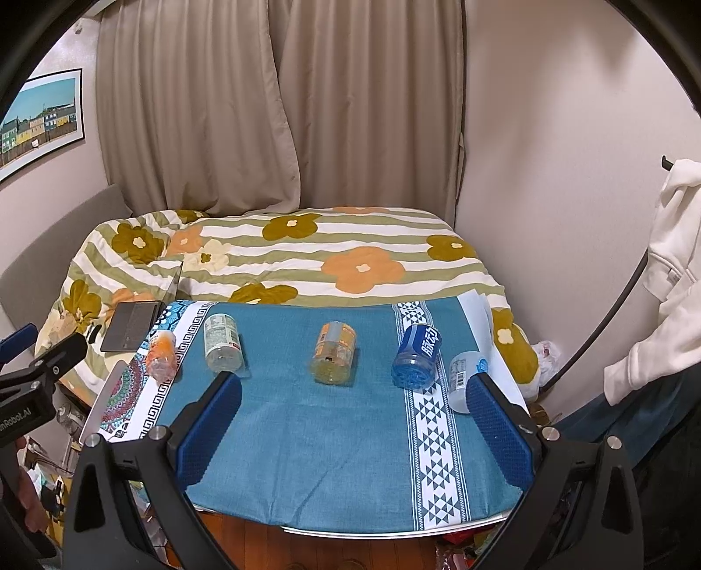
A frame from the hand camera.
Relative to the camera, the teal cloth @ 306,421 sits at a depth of 35 cm.
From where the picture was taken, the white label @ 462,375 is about 34 cm away.
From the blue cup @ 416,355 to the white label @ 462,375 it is 7 cm.
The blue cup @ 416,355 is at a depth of 36 cm.
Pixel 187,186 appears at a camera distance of 133 cm.
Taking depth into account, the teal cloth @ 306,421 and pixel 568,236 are 87 cm apart.
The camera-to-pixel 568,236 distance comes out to 62 cm.
